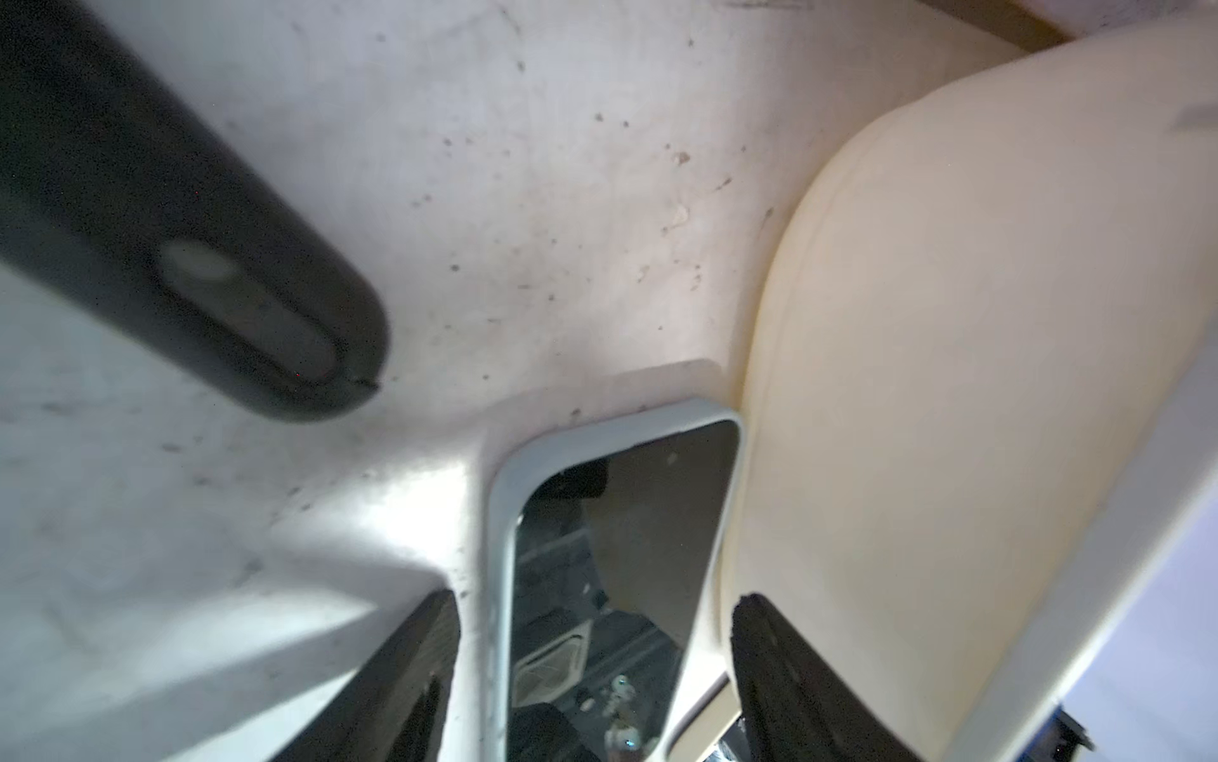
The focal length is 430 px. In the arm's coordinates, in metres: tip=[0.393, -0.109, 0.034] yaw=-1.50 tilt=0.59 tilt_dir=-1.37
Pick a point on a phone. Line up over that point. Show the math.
Phone: at (613, 560)
Going straight down, the gripper lands at: (572, 578)
Gap right in the picture: about 0.012 m
Gap up in the picture: about -0.001 m
Picture right, in the arm's axes = (cos(yaw), sin(yaw)) = (cos(-1.50), sin(-1.50)) = (0.071, -0.997)
Picture up, in the arm's axes = (-sin(yaw), cos(yaw)) = (0.997, 0.071)
Move = gap right * picture right + gap up * picture up = 0.012 * (0.071, -0.997) + (-0.001) * (0.997, 0.071) = (0.000, -0.012) m
New position = tip + move = (0.393, -0.109) + (0.000, -0.012) = (0.393, -0.121) m
Length of the move = sqrt(0.000^2 + (-0.012)^2) = 0.012 m
Already lined up (within 0.02 m)? 0.012 < 0.02, so yes
